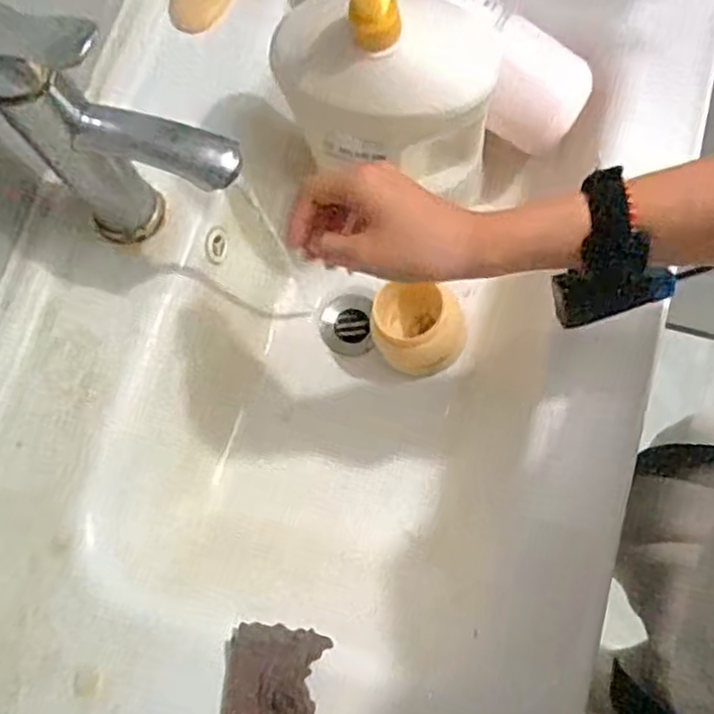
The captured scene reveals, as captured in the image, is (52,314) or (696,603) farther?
(52,314)

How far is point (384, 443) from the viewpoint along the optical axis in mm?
634

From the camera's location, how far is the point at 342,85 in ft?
1.503

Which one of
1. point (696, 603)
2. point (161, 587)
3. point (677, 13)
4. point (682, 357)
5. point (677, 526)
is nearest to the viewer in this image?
point (696, 603)

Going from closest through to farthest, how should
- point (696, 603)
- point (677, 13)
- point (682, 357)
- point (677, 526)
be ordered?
point (696, 603)
point (677, 526)
point (677, 13)
point (682, 357)

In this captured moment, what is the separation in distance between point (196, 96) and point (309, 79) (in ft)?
0.502

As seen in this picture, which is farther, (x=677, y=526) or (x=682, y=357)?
(x=682, y=357)

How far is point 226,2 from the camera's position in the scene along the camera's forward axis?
0.604 m

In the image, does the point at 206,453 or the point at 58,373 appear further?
the point at 206,453

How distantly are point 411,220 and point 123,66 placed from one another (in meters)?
0.320

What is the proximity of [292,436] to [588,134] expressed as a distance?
380 mm

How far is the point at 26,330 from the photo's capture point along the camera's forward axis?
1.696 ft

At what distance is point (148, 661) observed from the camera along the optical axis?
18.25 inches

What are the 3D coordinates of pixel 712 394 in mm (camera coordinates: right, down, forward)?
(643, 69, 1184)

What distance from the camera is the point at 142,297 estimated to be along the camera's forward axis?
537 millimetres

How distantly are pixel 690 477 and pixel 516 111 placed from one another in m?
0.318

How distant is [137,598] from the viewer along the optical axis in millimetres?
480

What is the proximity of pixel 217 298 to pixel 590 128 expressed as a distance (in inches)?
14.06

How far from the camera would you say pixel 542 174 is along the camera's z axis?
640 mm

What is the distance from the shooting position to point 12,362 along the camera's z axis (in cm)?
51.6

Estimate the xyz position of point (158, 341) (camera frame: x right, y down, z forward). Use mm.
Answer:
(-147, -10, 546)

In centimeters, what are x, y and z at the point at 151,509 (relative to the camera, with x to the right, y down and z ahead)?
(-14.9, 11.5, 52.5)

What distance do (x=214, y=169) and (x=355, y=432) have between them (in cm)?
28.3
